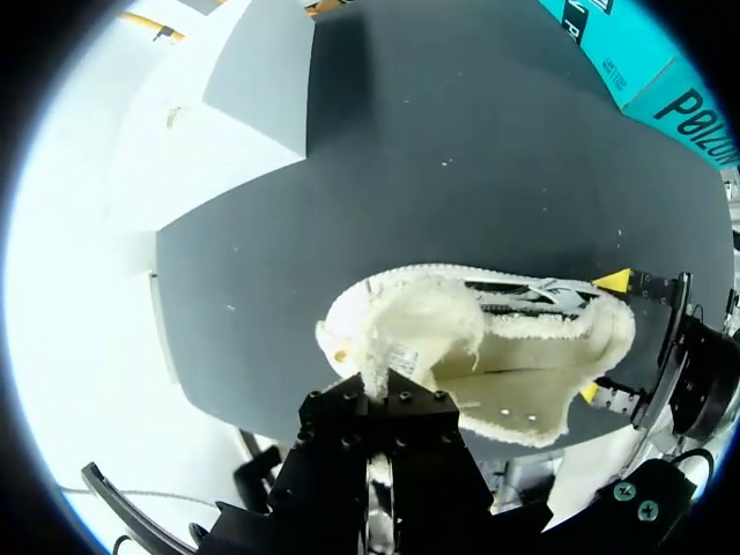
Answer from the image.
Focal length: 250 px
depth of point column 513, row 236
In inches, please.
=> Approximately 7.2 in.
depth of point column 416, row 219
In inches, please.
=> Approximately 8.0 in.
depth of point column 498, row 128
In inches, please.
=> Approximately 6.8 in.
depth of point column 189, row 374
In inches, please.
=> Approximately 13.2 in.
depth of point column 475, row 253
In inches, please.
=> Approximately 7.6 in.
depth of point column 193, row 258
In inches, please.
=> Approximately 11.3 in.
